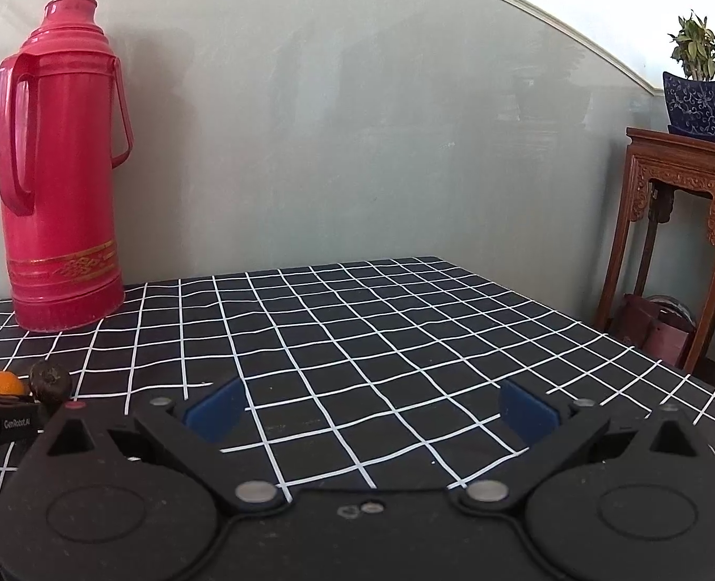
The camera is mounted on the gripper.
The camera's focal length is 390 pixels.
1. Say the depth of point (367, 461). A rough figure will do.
21 cm
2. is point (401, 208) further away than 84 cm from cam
no
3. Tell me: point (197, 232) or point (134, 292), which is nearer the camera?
point (134, 292)
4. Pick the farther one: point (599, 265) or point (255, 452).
point (599, 265)
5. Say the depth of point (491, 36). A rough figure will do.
59 cm
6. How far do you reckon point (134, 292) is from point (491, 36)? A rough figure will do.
72 cm
